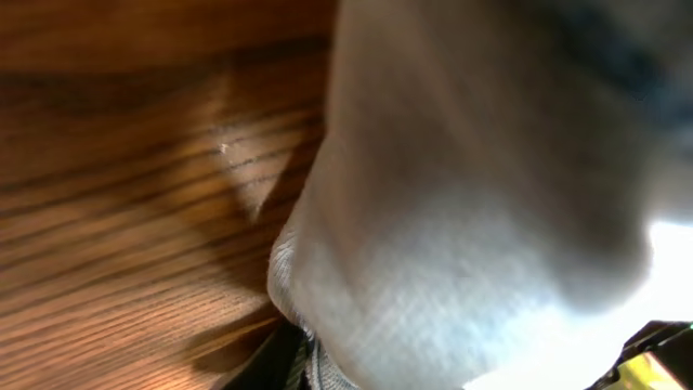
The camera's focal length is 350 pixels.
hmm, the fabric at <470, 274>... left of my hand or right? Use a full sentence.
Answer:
To bring the tool in line with the fabric at <470, 274>, nudge it right.
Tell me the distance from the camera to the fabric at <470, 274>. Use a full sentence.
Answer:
The fabric at <470, 274> has a depth from the camera of 7 cm.
